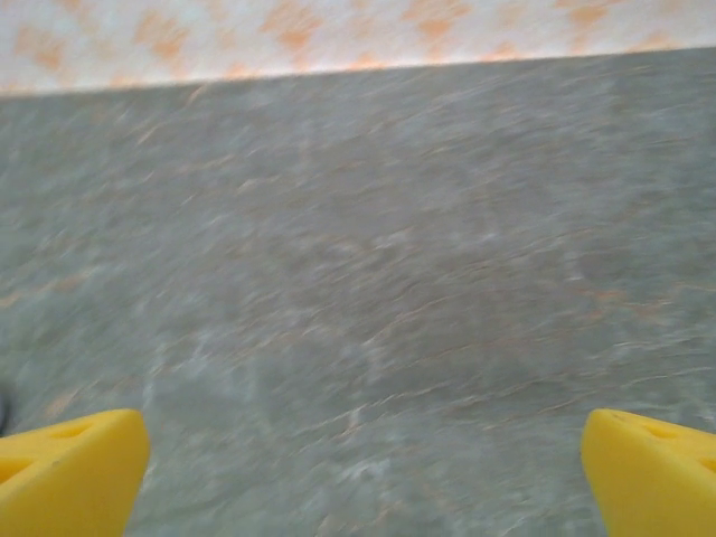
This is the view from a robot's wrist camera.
Judging by depth only, is pixel (x=481, y=472) nearer to the viewer than pixel (x=149, y=172)?
A. Yes B. No
Answer: A
What is the depth value of the seemingly patterned wall at (x=336, y=34)?
A. 28.7 cm B. 44.2 cm
Answer: B
How much distance lies between pixel (x=631, y=171) and the seemingly patterned wall at (x=336, y=34), point to point?
A. 16.7 cm B. 30.5 cm
Answer: B
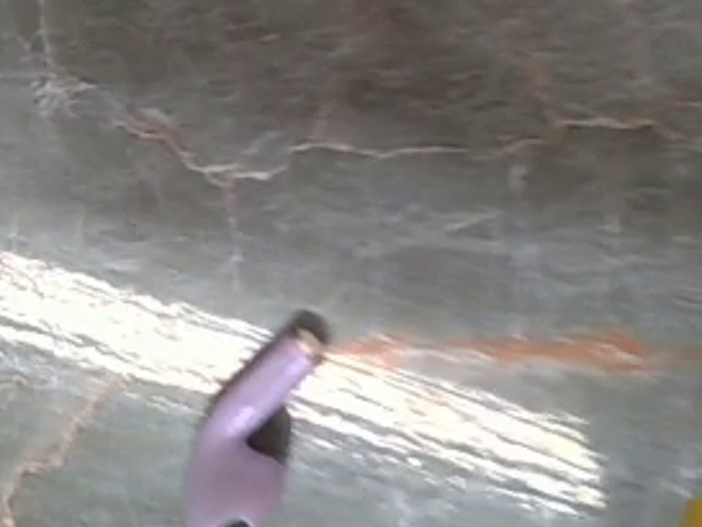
What is the depth value of pixel (x=171, y=57)?
A. 28.1 cm B. 13.0 cm C. 60.5 cm
Answer: B
How much distance lies between pixel (x=171, y=57) and pixel (x=284, y=394), point to point?
A. 4.9 cm B. 8.8 cm
Answer: A
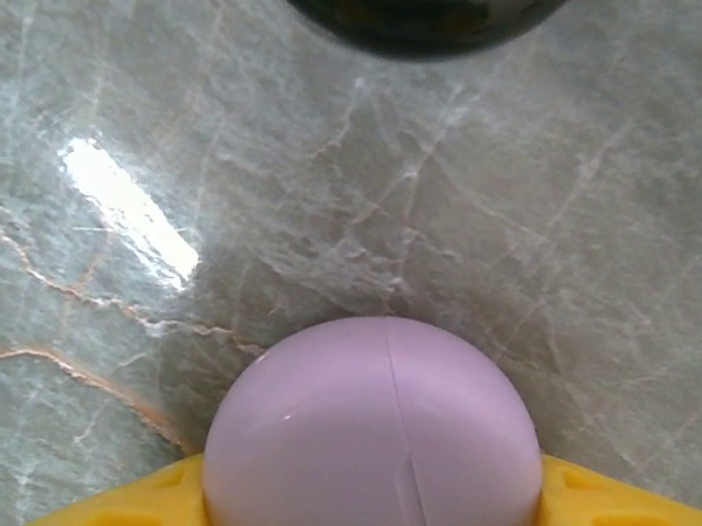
What is the depth value of the lilac case at (x=373, y=463)?
A. 7.1 cm B. 3.7 cm
Answer: A
How much distance lies between the lilac case at (x=373, y=463) and pixel (x=340, y=467), point to point in cm?
Answer: 0.4 cm.
